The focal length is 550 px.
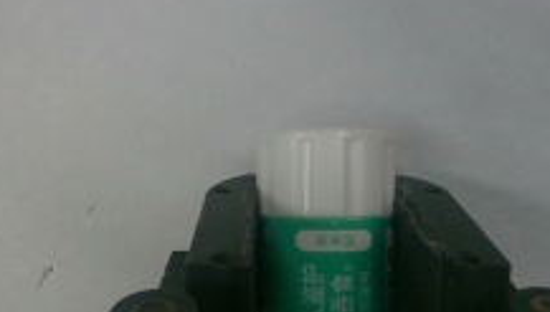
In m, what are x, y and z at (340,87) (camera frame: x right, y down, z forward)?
(0.014, -0.014, 0.114)

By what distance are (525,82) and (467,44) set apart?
0.013m

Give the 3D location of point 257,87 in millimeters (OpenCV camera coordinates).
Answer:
(-4, -14, 117)

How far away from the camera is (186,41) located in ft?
0.394

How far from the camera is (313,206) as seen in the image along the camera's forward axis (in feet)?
0.272

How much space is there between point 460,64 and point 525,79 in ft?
0.042

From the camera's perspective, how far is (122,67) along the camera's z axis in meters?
0.122

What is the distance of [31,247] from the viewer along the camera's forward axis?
124 millimetres

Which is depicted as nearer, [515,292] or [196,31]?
[515,292]

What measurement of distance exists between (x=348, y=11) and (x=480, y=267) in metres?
0.063

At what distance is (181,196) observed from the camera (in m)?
0.119

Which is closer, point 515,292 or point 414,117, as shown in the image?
point 515,292

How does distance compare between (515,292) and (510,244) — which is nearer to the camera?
(515,292)

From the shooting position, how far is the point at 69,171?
12.4 cm

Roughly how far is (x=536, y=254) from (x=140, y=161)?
84mm

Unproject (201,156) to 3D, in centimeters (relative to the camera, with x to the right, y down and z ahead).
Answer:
(-1.6, 0.0, 11.9)

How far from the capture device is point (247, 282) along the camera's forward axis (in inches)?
2.85

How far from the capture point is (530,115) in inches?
4.24

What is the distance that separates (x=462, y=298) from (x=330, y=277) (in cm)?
2.0

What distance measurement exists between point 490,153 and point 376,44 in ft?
0.103

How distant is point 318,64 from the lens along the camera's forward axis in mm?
115
